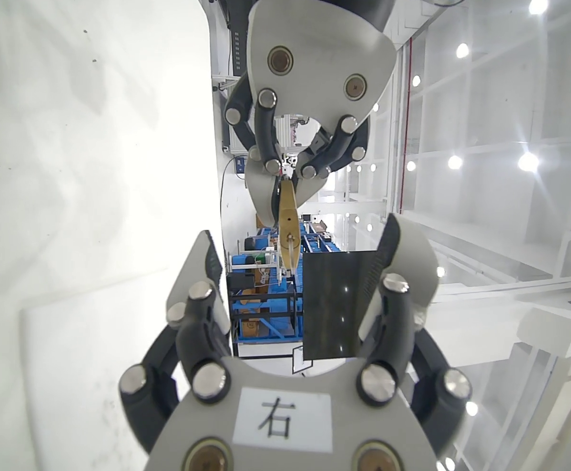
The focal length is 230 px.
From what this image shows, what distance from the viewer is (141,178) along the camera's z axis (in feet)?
0.841

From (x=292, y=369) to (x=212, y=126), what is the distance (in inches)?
146.40

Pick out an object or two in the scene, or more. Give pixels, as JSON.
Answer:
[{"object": "lock", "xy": [287, 209]}]

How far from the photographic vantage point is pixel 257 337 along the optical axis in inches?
137.73

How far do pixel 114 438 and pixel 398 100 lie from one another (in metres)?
8.170

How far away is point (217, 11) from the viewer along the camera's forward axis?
2.635 metres

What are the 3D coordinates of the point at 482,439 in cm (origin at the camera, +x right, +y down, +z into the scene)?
(479.1, 500.9, 497.1)

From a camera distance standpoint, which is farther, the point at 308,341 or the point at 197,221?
the point at 308,341

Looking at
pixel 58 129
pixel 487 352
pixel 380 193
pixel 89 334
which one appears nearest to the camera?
pixel 58 129

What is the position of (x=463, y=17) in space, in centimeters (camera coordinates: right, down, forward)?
(386.8, -471.0, 416.8)

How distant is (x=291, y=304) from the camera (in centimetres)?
308.0

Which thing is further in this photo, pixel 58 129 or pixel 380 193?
pixel 380 193

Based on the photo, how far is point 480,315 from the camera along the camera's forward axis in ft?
10.585

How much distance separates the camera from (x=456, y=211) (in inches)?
198.76

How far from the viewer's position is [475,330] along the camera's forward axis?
10.835 ft

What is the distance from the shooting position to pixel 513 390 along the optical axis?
4.264 metres

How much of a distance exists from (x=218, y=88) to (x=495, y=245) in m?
5.479

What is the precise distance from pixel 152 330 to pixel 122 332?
0.055 meters
